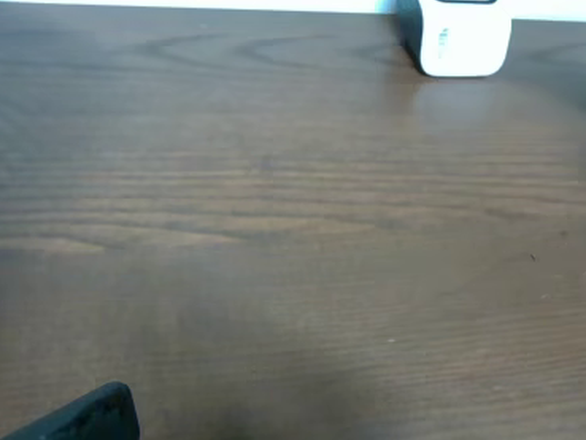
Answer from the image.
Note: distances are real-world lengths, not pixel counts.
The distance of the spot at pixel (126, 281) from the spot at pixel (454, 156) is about 24.9 cm.
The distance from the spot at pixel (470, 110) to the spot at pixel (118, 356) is 34.2 cm.
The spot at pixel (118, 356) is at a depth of 25.9 cm.
